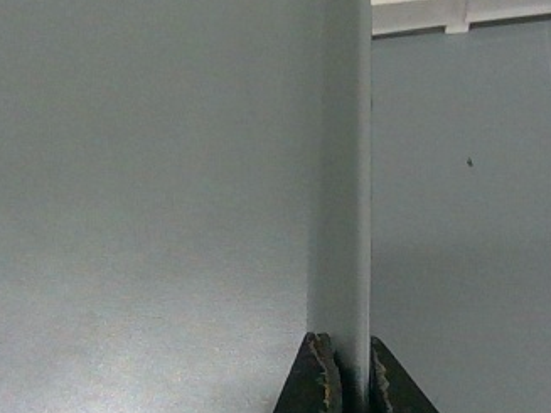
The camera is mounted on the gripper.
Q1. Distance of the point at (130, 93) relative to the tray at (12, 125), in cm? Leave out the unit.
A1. 2.2

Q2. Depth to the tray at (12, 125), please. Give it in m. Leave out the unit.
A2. 0.123

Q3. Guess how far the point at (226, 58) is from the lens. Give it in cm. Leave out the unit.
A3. 12.9

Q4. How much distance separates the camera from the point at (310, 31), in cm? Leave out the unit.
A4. 13.2

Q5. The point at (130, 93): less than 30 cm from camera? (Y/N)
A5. Y.

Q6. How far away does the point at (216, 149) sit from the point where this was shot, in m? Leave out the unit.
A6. 0.121

